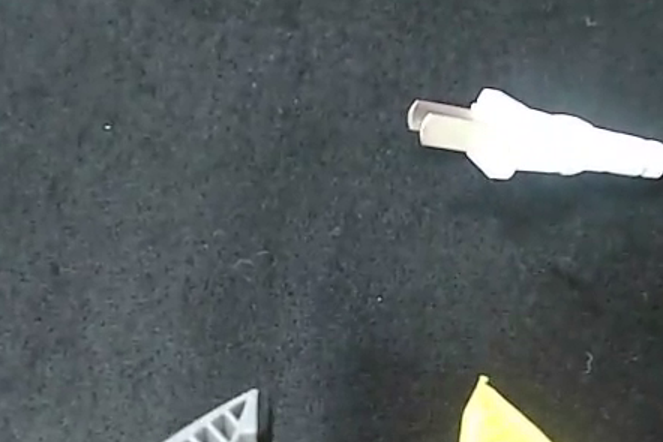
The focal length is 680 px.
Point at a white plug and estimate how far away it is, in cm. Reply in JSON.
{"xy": [507, 138], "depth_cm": 14.0}
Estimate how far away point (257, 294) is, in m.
0.155
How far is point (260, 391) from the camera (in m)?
0.154
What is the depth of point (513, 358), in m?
0.150
